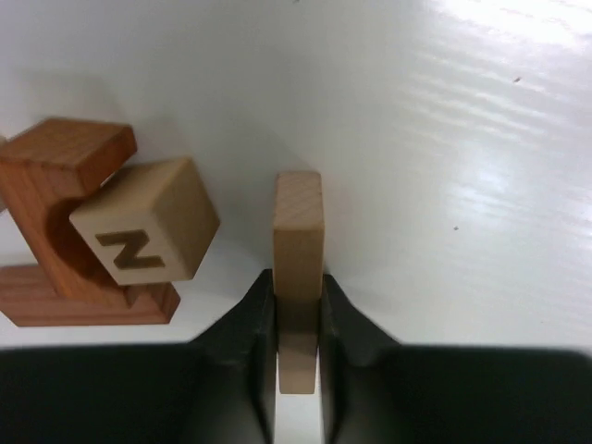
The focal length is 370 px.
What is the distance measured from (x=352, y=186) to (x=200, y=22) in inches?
2.54

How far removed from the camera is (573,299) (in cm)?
13.6

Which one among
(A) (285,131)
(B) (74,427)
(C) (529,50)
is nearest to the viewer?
(B) (74,427)

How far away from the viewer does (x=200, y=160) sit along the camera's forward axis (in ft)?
0.401

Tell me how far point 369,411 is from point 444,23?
0.088 m

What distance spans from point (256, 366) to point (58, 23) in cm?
10.9

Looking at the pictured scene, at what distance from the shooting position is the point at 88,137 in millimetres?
111

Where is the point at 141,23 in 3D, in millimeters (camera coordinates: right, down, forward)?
(-44, -55, 98)

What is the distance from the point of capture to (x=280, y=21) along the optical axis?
9.3cm

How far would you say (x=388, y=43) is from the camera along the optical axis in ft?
0.304

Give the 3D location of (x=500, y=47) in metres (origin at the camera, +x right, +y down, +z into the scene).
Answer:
(0.049, -0.045, 0.090)

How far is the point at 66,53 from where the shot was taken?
0.350 ft

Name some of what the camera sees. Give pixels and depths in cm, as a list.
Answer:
- reddish-brown notched block (55, 180): 10.0 cm
- thin pale tan bar (298, 231): 10.0 cm

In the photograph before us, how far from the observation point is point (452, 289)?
14.2 centimetres

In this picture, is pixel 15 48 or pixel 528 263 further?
pixel 528 263

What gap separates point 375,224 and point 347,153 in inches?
1.14

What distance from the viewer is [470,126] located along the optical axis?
0.336 ft

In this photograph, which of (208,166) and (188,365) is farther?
(208,166)
